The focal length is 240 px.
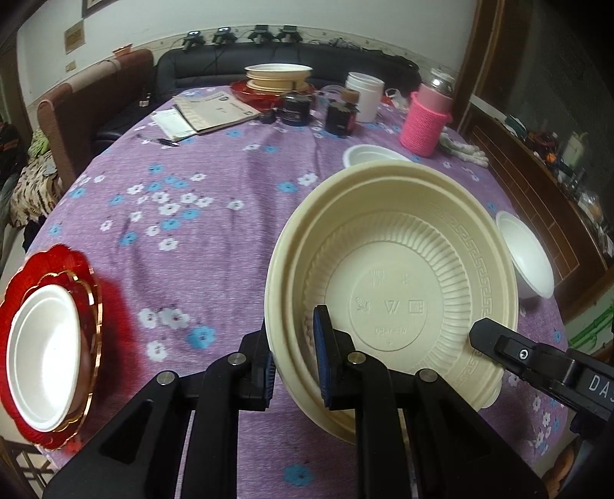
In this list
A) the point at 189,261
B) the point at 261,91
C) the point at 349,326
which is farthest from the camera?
the point at 261,91

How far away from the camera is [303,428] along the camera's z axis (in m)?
0.14

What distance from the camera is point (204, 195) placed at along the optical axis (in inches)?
10.71

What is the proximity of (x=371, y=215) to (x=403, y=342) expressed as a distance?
81 mm

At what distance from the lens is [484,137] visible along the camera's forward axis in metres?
0.87

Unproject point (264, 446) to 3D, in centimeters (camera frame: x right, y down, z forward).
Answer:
(-2.2, 14.1, 12.7)

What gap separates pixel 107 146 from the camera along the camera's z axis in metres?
0.89

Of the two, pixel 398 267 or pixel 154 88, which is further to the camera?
pixel 154 88

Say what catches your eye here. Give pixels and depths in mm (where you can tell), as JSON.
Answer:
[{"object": "red plate", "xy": [58, 261]}, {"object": "purple flowered tablecloth", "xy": [192, 184], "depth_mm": 283}, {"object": "pink-sleeved bottle", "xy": [426, 119], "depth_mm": 338}, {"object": "white jar", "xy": [365, 96], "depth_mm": 410}, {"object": "ribbed cream bowl", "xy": [392, 292], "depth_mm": 138}, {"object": "white bowl", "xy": [42, 346]}]

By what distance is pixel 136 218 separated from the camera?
24.0 centimetres

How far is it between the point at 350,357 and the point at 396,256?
89mm

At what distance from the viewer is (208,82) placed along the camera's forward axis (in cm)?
110.6

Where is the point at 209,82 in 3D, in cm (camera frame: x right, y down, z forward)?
(-52.4, -103.5, 110.8)

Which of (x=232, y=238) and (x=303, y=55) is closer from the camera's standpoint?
(x=232, y=238)

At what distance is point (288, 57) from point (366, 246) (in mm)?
1476

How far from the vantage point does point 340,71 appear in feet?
3.69

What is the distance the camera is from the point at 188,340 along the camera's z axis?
0.17 meters

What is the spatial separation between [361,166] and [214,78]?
4.941 ft
